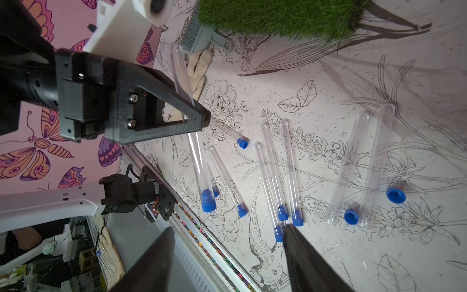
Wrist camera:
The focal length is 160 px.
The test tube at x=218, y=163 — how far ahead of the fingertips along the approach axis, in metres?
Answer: 0.252 m
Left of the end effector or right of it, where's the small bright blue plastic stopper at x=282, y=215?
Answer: right
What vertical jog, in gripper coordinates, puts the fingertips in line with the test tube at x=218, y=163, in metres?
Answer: down 0.118 m
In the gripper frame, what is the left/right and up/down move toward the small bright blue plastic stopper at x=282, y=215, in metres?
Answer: right 0.086 m, then down 0.132 m
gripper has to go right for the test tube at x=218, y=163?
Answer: no
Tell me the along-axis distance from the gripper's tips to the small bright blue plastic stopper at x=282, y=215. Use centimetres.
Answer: 13.0 cm
